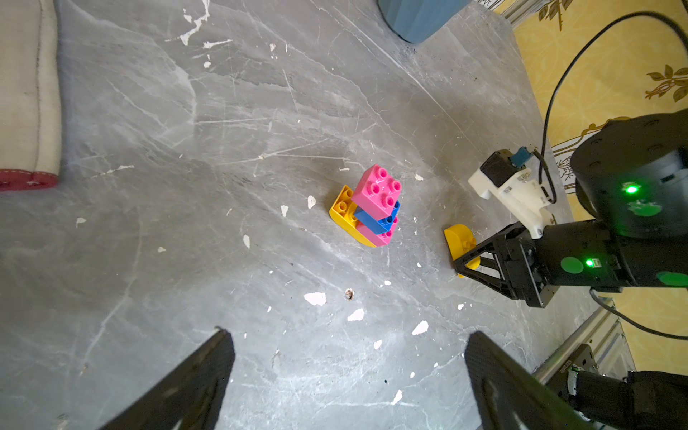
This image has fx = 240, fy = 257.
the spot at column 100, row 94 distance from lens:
18.3 centimeters.
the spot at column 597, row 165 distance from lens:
17.5 centimeters.
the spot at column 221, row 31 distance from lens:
24.3 centimeters.
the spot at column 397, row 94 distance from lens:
35.9 centimeters.
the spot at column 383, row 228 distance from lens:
22.1 centimeters.
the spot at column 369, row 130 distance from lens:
31.3 centimeters.
